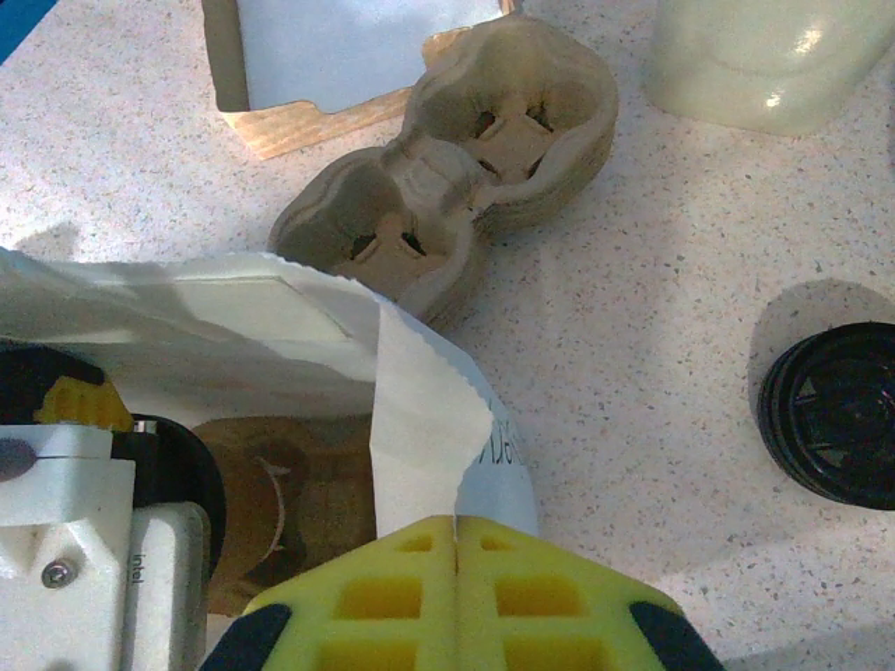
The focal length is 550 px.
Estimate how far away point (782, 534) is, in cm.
29.2
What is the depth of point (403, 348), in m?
0.108
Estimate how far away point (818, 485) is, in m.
0.267
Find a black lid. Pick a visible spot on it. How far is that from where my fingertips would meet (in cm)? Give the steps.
Where the fingertips would meet: pixel (457, 544), depth ≈ 9.3 cm
Black lid: pixel (828, 392), depth ≈ 27.8 cm
Ahead = object depth − fingertip depth = 27.8 − 9.3 = 18.5 cm
Right of the fingertips ≈ 19.3 cm
Down from the fingertips ≈ -0.8 cm
Total distance = √(ahead² + right² + down²) = √(18.5² + 19.3² + (-0.8)²) = 26.7 cm
